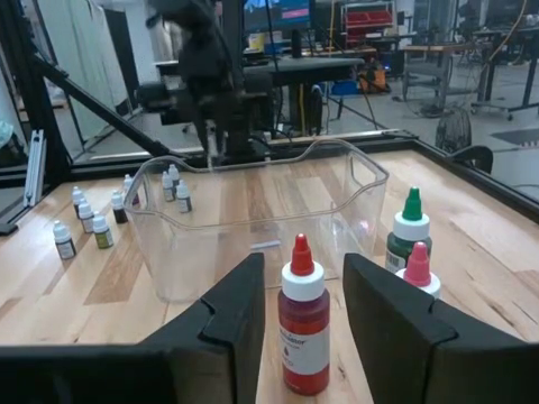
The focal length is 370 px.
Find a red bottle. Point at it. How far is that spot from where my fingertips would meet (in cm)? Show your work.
Where the fingertips would meet: pixel (304, 265), depth ≈ 10.9 cm
Red bottle: pixel (303, 321), depth ≈ 22.8 cm
Ahead = object depth - fingertip depth = 22.8 - 10.9 = 11.9 cm
Right of the fingertips ≈ 1.1 cm
Down from the fingertips ≈ 5.6 cm
Distance = √(ahead² + right² + down²) = √(11.9² + 1.1² + 5.6²) = 13.2 cm
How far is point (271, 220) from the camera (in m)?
0.33
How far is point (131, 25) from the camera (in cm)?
356.2
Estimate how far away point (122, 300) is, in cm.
37.0
